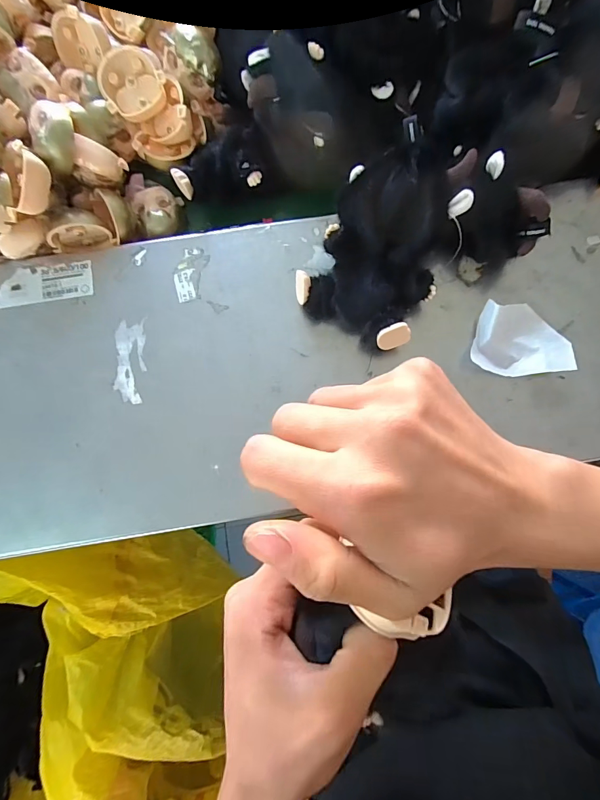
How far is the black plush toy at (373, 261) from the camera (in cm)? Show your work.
Opposite edges: (430, 154), (340, 328)
Real size ≈ 15.2 cm
Apparent size = √((430 - 340)² + (328 - 154)²) = 196 px
Focal length ≈ 390 px
Distance = focal length · real size / apparent size = 390 · 15.2 / 196 = 30.2 cm
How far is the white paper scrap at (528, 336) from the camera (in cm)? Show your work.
Opposite edges: (469, 352), (574, 352)
Real size ≈ 8.4 cm
Apparent size = 574 - 469 = 105 px
Distance = focal length · real size / apparent size = 390 · 8.4 / 105 = 31.2 cm
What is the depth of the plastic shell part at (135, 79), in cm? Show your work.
Opposite edges: (130, 45), (130, 122)
Real size ≈ 6.3 cm
Apparent size = 122 - 45 = 77 px
Distance = focal length · real size / apparent size = 390 · 6.3 / 77 = 31.9 cm
